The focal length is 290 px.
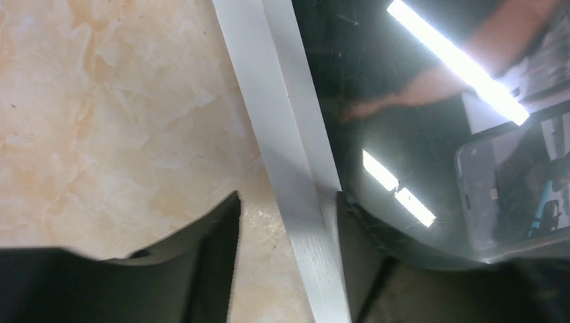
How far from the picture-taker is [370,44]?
129 millimetres

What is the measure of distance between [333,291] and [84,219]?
0.158 m

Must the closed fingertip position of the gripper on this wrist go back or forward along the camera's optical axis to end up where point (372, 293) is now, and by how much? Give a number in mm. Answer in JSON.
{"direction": "back", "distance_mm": 71}

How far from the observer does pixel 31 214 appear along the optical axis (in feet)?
0.591

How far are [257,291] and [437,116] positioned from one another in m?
0.140

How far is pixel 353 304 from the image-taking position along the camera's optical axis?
10.1 cm

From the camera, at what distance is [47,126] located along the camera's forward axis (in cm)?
16.3

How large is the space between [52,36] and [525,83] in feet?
0.765

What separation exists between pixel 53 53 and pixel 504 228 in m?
0.253

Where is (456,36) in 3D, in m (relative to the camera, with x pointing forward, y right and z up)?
(0.126, 0.073, 0.055)

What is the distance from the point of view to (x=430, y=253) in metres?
0.074

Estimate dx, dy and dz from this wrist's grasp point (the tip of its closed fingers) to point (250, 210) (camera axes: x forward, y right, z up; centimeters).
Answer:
(1.6, -2.2, -0.9)

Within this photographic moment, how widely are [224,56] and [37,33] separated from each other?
10.1 cm

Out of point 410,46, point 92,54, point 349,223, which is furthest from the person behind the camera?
point 92,54

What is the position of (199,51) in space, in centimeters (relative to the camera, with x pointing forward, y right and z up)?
(14.2, -4.4, 5.4)

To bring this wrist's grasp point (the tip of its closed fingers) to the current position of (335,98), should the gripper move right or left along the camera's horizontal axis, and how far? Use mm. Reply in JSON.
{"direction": "right", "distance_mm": 21}

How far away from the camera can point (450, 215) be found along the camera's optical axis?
14.7 cm

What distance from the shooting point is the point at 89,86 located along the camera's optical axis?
155 mm

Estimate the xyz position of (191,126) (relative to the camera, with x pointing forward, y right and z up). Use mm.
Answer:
(153, -52, 19)

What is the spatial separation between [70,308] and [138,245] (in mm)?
162

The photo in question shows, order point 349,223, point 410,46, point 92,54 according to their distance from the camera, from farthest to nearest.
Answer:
point 92,54 > point 410,46 > point 349,223

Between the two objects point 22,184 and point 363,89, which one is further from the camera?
point 22,184

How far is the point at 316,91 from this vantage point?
138 mm

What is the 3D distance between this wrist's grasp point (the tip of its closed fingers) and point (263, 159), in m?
0.024

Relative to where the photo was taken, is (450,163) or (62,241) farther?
(62,241)

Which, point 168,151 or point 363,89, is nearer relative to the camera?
point 363,89

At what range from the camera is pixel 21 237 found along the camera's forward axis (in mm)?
186
